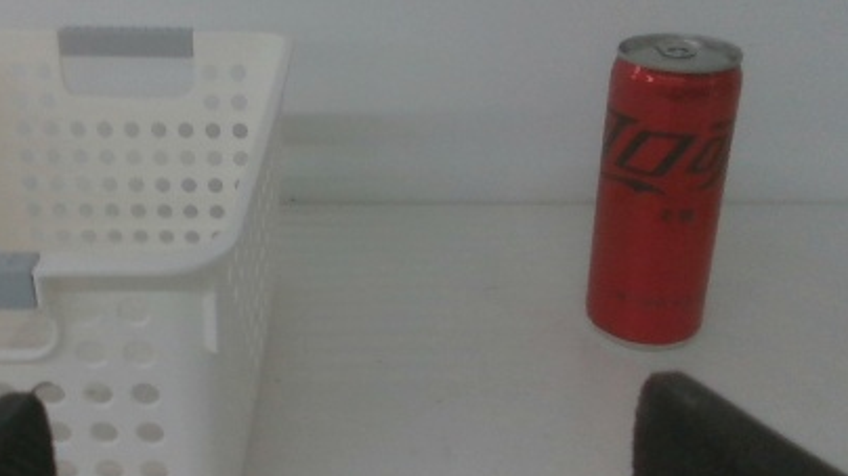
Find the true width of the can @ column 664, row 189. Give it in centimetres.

5.3 cm.

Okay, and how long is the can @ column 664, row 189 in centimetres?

14.8 cm.

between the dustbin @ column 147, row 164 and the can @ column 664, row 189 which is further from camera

The dustbin.

